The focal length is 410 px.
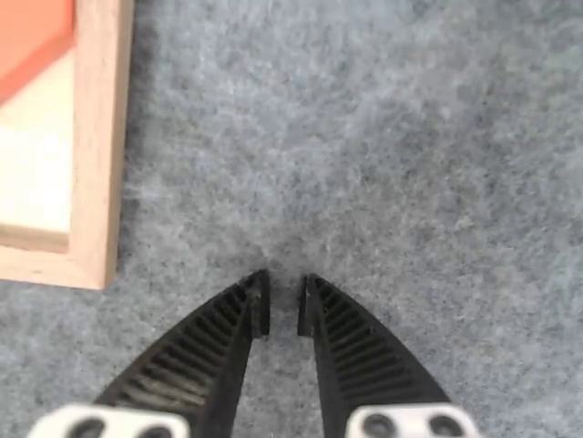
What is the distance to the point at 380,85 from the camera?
10.5 centimetres

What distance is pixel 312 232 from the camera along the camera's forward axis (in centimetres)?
11.5

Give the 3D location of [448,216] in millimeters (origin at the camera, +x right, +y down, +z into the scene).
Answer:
(45, 1, 116)

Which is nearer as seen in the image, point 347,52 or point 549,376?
point 347,52

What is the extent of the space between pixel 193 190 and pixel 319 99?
0.041 m

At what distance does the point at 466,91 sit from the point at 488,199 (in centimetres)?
3.0

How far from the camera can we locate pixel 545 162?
4.48 inches

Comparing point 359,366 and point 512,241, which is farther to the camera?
point 512,241

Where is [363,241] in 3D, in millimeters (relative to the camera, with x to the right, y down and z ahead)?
(22, 8, 117)

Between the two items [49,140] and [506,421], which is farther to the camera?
[506,421]

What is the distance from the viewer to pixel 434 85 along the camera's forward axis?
4.16 inches

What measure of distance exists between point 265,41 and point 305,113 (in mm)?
20

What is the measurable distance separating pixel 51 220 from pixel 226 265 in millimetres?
47

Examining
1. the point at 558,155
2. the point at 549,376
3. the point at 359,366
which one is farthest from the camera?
the point at 549,376

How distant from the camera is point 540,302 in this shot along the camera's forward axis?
12.6 cm

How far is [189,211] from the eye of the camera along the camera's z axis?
112mm

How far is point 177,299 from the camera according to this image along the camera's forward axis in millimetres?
119

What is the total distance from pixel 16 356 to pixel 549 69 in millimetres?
167

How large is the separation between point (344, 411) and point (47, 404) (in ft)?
0.322

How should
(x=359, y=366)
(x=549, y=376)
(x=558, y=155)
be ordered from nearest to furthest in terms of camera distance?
(x=359, y=366)
(x=558, y=155)
(x=549, y=376)

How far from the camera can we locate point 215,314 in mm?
95

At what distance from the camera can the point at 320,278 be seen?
114mm

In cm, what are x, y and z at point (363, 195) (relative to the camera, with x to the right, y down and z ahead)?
(2.1, -0.5, 11.3)
